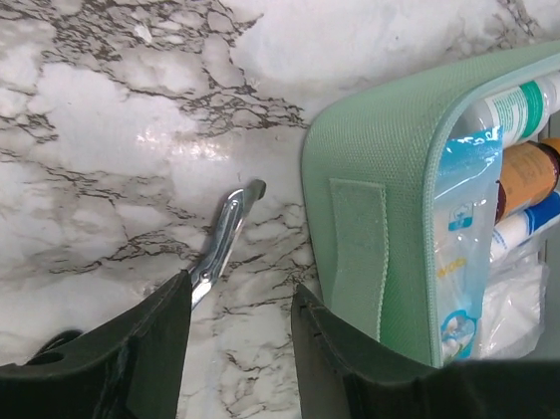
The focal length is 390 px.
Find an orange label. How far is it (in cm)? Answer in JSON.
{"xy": [528, 174], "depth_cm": 22.7}
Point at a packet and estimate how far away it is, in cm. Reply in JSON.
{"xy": [466, 186], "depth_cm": 20.4}
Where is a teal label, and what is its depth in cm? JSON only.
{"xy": [537, 100], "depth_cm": 21.3}
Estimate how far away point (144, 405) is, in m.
0.088
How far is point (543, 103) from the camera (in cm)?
21.6
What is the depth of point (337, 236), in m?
0.196
